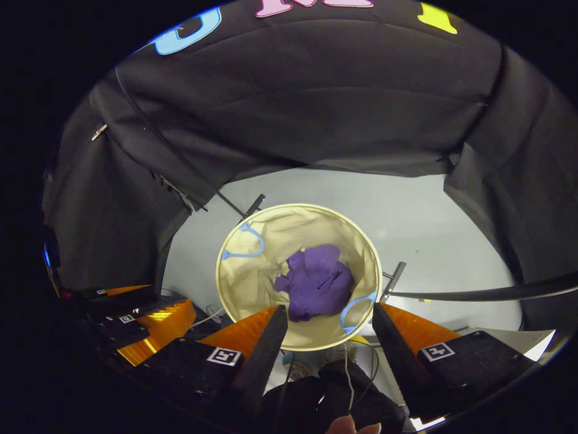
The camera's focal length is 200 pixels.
From where the camera is, is the spot at pixel 217,210 the more distant one compared to the spot at pixel 438,123? Reply YES or NO. Answer: YES
I'm trying to figure out if the spot at pixel 226,168 or the spot at pixel 439,286 is closer to the camera. Which? Answer: The spot at pixel 439,286
In terms of distance from the camera, by what margin does the spot at pixel 197,251 exceed the spot at pixel 178,143? Answer: 35.2 centimeters
For this image, determine the depth of the spot at pixel 442,226. Answer: 79.6 centimeters
how far between the spot at pixel 442,226 and the spot at pixel 438,123 Answer: 62.4 centimeters
